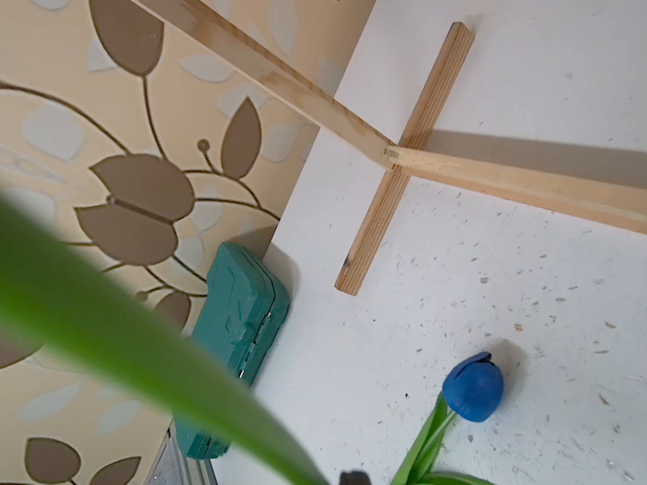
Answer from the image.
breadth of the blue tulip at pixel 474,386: 3.9 cm
